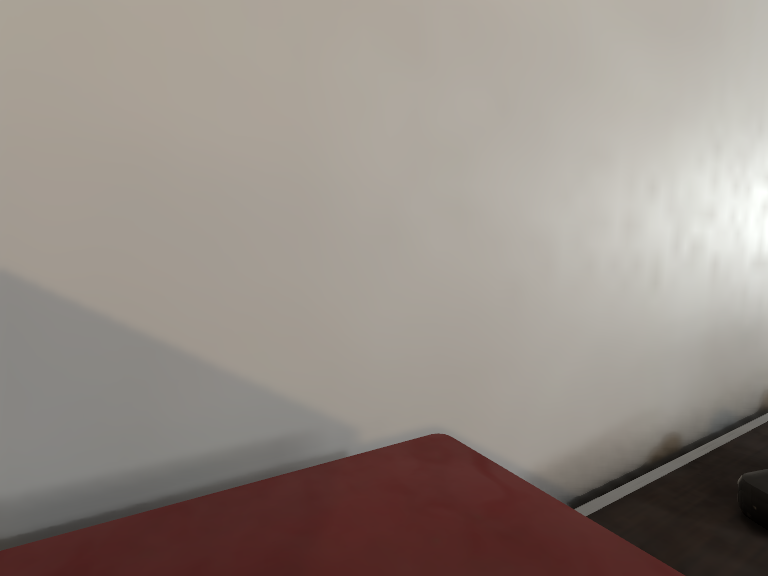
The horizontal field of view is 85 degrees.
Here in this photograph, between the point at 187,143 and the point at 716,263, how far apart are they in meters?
0.594

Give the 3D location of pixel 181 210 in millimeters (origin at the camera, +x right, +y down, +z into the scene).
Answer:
(-99, -38, 205)

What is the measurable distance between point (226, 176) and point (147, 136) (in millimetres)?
38

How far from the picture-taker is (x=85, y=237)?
186mm

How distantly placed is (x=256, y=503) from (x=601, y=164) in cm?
37.9

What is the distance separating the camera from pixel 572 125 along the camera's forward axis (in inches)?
13.82

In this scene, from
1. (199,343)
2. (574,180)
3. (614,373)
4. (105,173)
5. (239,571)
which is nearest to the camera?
(239,571)

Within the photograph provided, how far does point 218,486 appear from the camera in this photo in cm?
22.5

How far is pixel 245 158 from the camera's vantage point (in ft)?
0.715

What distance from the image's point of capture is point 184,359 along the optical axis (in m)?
0.211

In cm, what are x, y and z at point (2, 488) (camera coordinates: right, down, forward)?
(-16.3, 8.6, 17.8)

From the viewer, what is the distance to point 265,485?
180mm

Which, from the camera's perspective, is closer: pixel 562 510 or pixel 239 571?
pixel 239 571

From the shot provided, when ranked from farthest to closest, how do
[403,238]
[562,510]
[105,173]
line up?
[403,238] > [105,173] > [562,510]

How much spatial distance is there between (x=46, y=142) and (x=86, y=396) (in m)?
0.112

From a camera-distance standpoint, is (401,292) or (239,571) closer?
(239,571)

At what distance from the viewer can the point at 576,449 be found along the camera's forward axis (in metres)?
0.395

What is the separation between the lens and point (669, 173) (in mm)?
438

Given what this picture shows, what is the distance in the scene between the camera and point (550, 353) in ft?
1.188

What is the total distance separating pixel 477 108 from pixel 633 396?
1.124ft

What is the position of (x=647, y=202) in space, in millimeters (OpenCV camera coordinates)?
(266, -86, 421)

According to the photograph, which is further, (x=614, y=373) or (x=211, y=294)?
(x=614, y=373)

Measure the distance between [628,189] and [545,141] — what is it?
127 mm
